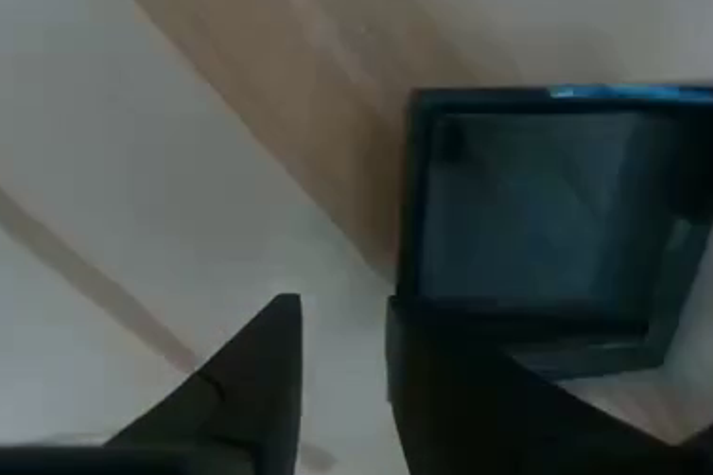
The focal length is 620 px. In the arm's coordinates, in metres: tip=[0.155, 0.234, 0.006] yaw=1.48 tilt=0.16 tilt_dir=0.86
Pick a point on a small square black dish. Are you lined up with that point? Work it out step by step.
Small square black dish: pixel (564, 186)
Going straight down, the gripper lands at: (325, 264)
Gap right in the image: about 0.047 m
Gap up in the image: about 0.016 m
Image right, in the arm's axes = (cos(yaw), sin(yaw)) = (cos(1.48), sin(1.48)) = (0.091, 0.996)
Image up, in the arm's axes = (-sin(yaw), cos(yaw)) = (-0.996, 0.091)
Move = gap right * image right + gap up * image up = 0.047 * (0.091, 0.996) + 0.016 * (-0.996, 0.091) = (-0.012, 0.048) m
Target = tip + move = (0.155, 0.234) + (-0.012, 0.048) = (0.143, 0.282) m
Distance to move = sqrt((-0.012)^2 + 0.048^2) = 0.049 m
Lined up (within 0.02 m)? 0.049 >= 0.02, so no
